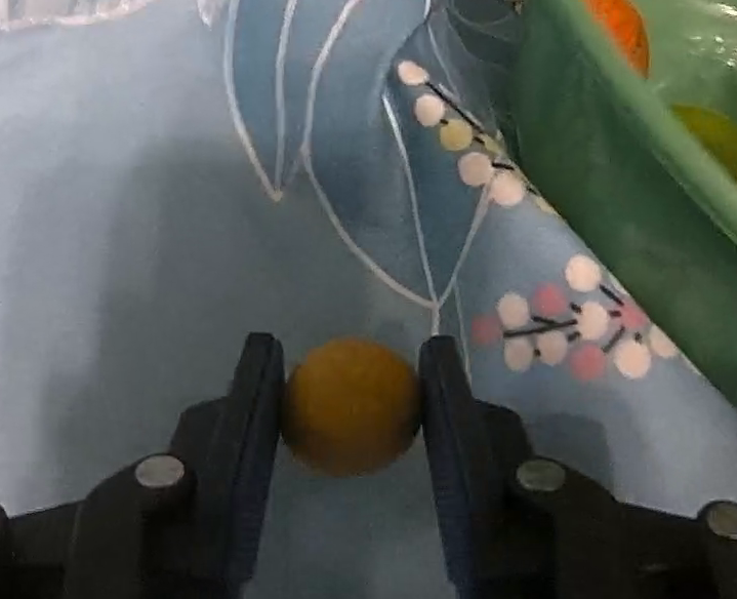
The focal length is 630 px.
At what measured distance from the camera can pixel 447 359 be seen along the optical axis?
113 mm

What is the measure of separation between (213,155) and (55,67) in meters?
0.058

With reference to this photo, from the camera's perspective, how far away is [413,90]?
14.4 cm

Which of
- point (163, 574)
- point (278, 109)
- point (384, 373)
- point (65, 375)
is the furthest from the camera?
point (278, 109)

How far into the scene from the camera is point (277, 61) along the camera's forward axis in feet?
0.523

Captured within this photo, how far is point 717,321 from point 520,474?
59 mm

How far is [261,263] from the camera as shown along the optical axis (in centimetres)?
15.8

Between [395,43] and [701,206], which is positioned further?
[395,43]

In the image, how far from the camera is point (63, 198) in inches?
6.12

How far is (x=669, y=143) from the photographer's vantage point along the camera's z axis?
0.294ft

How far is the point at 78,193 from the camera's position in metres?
0.157

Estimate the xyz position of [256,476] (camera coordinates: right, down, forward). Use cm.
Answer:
(-1.6, 2.7, 9.0)

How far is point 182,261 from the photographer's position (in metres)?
0.155

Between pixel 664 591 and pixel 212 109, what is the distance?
161 mm

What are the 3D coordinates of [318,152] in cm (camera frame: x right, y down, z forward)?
(-1.3, -3.8, 16.0)

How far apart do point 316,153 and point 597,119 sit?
78 millimetres

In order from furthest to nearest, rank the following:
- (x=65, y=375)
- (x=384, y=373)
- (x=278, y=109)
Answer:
(x=278, y=109) > (x=65, y=375) > (x=384, y=373)

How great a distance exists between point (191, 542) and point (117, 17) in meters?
0.159

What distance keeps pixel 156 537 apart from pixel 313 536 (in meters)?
0.064

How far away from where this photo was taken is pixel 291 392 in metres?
0.112

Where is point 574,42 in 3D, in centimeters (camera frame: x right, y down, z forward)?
(3.7, -4.5, 10.1)

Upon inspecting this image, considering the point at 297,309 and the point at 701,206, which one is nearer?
the point at 701,206

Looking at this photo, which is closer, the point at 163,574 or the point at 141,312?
the point at 163,574
